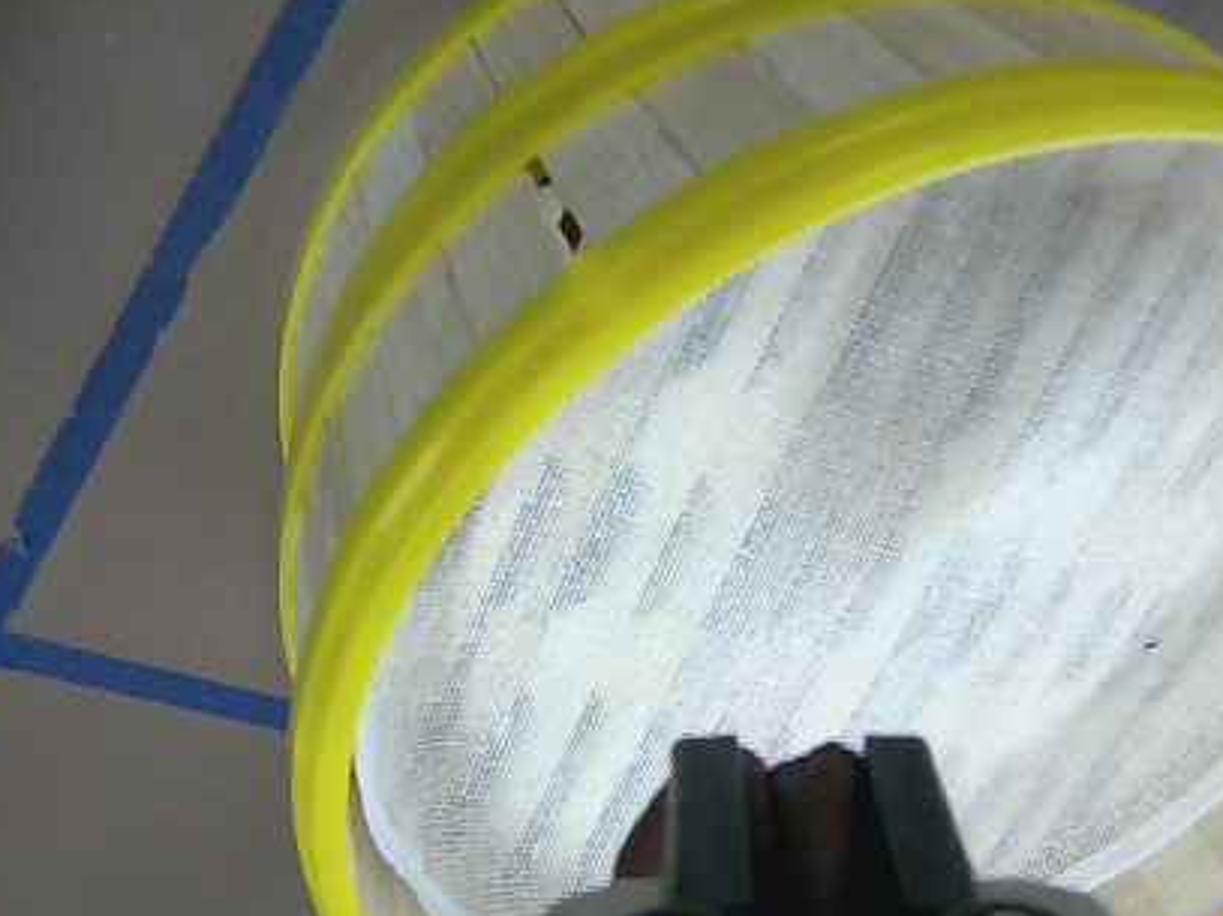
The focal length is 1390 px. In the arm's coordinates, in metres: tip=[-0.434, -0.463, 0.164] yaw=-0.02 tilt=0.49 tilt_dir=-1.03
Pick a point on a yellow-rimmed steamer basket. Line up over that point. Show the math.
Yellow-rimmed steamer basket: at (833, 328)
Spot straight below the gripper: (621, 428)
Offset right in the image ≈ 0.038 m
Offset up in the image ≈ 0.013 m
Image right, in the arm's axes = (cos(yaw), sin(yaw)) = (cos(-0.02), sin(-0.02)) = (1.000, -0.020)
Image up, in the arm's axes = (-sin(yaw), cos(yaw)) = (0.020, 1.000)
Move = offset right * image right + offset up * image up = 0.038 * (1.000, -0.020) + 0.013 * (0.020, 1.000) = (0.038, 0.012) m
New position = tip + move = (-0.434, -0.463) + (0.038, 0.012) = (-0.396, -0.451) m
Distance to move = sqrt(0.038^2 + 0.012^2) = 0.040 m
Lined up before moving (within 0.02 m)? 0.040 >= 0.02, so no
